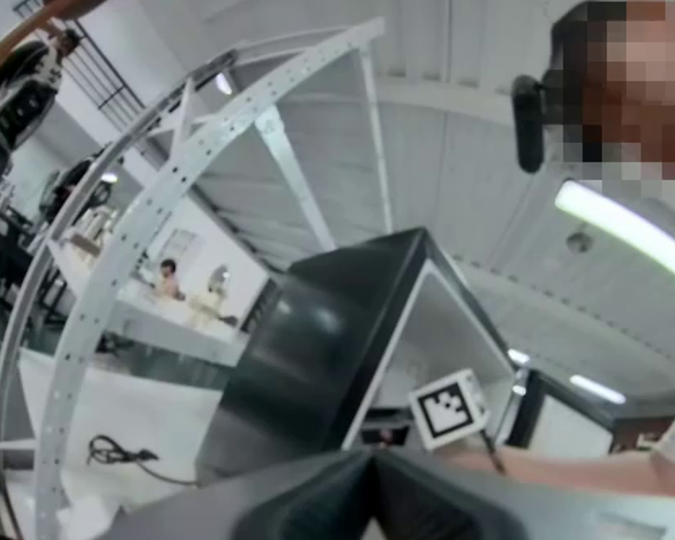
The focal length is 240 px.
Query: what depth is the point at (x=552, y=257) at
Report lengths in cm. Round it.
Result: Somewhere near 186 centimeters.
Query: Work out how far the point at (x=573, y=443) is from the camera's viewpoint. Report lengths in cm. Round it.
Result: Roughly 30 centimeters from the viewpoint.
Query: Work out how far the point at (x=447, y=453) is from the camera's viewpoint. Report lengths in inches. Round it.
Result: That's 8 inches.
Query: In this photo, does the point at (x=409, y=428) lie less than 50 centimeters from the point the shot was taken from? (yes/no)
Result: Yes.
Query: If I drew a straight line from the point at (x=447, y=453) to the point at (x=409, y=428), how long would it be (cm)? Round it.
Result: Roughly 6 centimeters in a straight line.
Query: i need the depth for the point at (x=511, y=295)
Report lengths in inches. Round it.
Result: The camera is 98 inches from the point at (x=511, y=295).
